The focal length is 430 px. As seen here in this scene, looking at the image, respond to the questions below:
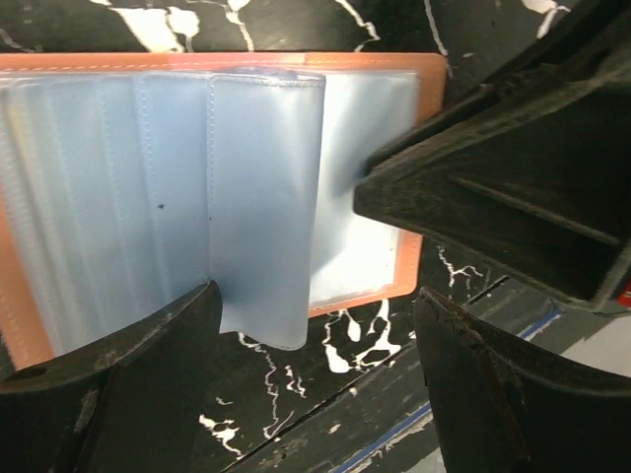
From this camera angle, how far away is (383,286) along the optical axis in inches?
7.79

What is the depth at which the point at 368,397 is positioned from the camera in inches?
9.65

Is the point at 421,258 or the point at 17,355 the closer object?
the point at 17,355

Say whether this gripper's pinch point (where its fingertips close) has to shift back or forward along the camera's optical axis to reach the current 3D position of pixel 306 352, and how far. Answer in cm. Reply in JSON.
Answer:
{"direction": "forward", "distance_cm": 5.3}

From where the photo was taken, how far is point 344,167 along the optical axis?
160 millimetres

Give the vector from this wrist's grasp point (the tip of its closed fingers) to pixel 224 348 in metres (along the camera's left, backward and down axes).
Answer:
(0.038, -0.030, 0.028)

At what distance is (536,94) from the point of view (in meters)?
0.102

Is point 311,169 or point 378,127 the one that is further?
point 378,127

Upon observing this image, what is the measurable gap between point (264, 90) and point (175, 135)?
31 mm

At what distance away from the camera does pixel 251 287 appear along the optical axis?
0.152 metres

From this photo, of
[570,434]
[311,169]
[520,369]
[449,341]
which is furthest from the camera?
[311,169]

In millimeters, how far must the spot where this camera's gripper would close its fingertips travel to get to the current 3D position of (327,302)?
39

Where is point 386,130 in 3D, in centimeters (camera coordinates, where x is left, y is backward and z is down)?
(-2.7, -16.2, -4.0)

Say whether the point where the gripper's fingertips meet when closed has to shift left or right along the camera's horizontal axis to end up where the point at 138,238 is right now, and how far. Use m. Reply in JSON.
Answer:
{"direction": "left", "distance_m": 0.057}

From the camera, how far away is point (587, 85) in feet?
0.295

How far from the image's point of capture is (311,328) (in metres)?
0.196

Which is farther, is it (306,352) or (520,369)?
(306,352)

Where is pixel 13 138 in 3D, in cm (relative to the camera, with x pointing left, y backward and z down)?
(7.9, -11.2, -2.6)

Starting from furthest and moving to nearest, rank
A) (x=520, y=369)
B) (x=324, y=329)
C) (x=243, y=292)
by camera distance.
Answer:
1. (x=324, y=329)
2. (x=243, y=292)
3. (x=520, y=369)

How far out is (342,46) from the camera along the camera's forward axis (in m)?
0.142

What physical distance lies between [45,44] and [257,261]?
0.277 feet

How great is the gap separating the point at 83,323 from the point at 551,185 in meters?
0.152

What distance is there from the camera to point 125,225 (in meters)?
0.134

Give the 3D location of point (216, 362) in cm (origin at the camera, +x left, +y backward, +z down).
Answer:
(4.2, -18.1, 5.3)

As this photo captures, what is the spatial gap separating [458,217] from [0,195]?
0.132 meters

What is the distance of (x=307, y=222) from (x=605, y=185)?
84 millimetres

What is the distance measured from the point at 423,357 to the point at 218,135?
94mm
